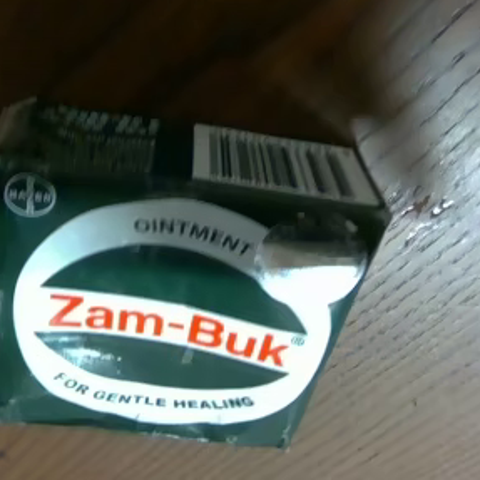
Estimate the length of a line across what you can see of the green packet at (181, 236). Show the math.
Real span ≈ 6.1 cm
Edges: (164, 434), (192, 124)
Span in pixels = √((192 − 164)² + (434 − 124)²) = 311 px
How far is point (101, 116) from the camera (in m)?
0.10
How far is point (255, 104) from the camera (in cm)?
10.2
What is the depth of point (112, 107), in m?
0.10
